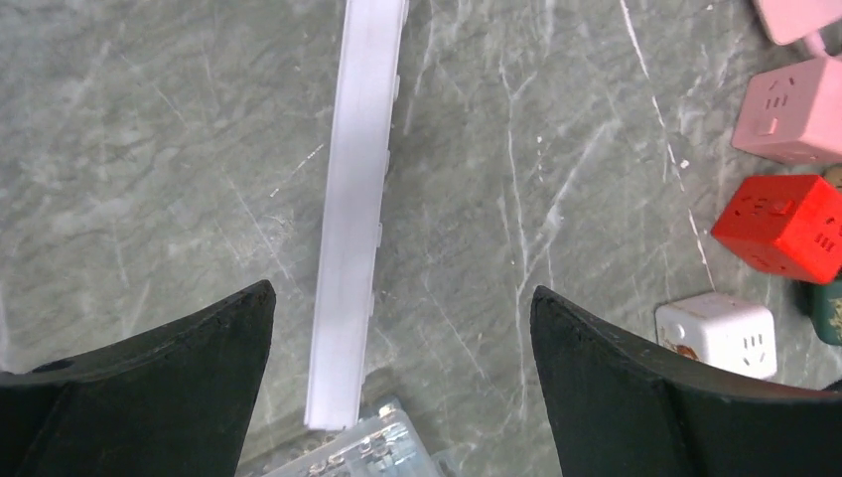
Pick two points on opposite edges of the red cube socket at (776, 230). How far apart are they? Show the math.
True size ≈ 7.7 cm
Opposite edges: (776, 176), (776, 274)
Size in pixels = 274 - 176 = 98 px
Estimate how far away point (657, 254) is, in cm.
35.3
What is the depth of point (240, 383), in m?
0.119
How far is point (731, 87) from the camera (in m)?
0.345
